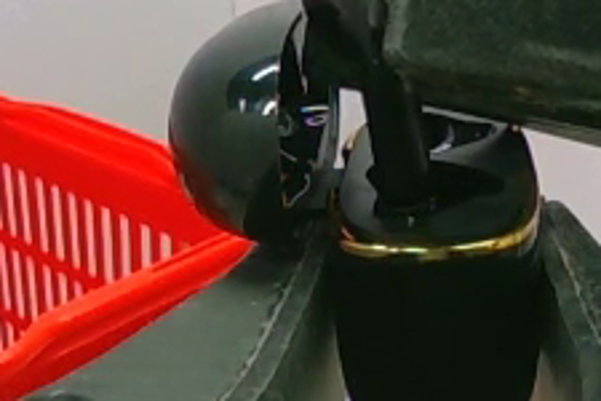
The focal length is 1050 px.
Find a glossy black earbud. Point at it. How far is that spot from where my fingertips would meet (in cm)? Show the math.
Where the fingertips would meet: at (442, 217), depth ≈ 14.9 cm
Glossy black earbud: at (249, 118), depth ≈ 11.4 cm
Ahead = object depth − fingertip depth = 11.4 − 14.9 = -3.5 cm
Right of the fingertips ≈ -2.1 cm
Down from the fingertips ≈ -1.5 cm
Total distance = √(ahead² + right² + down²) = √((-3.5)² + (-2.1)² + (-1.5)²) = 4.3 cm
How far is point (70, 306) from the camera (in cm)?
36.2
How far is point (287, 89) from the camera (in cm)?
11.6
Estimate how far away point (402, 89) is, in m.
0.109
